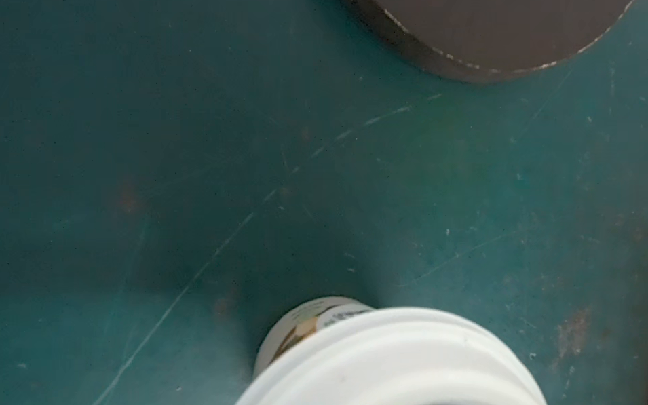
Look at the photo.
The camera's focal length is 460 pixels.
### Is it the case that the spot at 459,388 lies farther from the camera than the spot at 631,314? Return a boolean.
False

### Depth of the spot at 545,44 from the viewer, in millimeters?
Roughly 134 millimetres

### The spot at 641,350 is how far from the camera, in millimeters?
Roughly 165 millimetres

